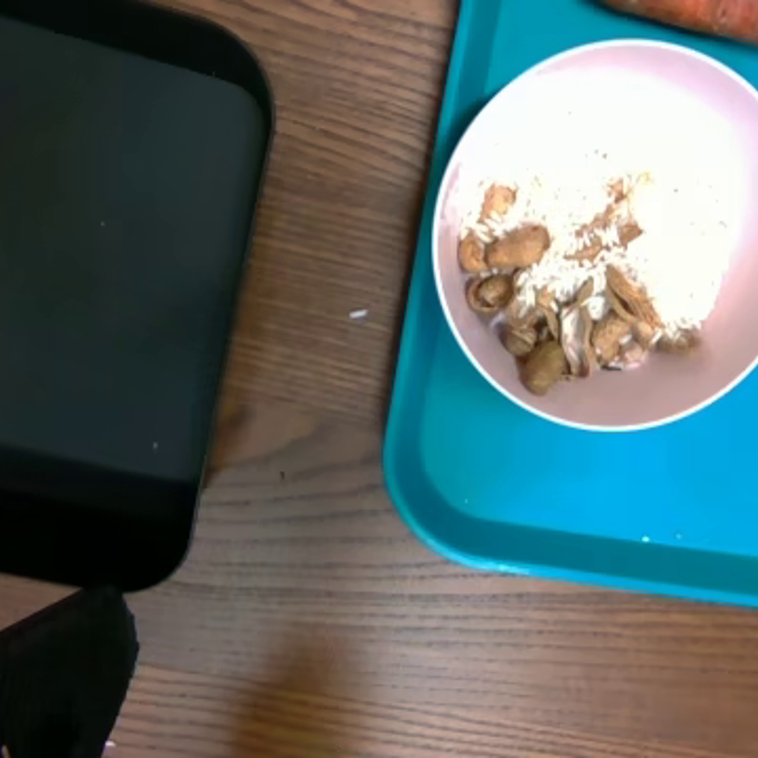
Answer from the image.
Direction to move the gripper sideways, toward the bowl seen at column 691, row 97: right.
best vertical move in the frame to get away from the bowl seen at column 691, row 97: down
